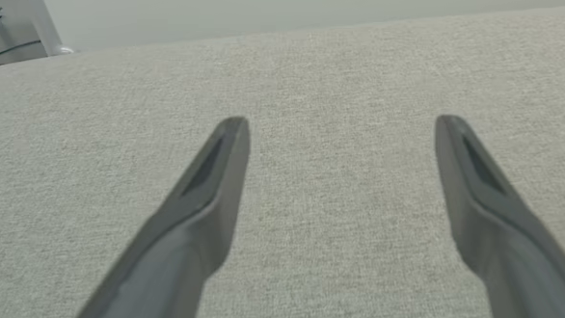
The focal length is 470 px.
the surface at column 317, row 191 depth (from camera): 10 inches
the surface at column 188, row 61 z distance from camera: 15 inches
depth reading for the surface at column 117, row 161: 11 inches
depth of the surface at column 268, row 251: 9 inches
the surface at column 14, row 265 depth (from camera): 10 inches
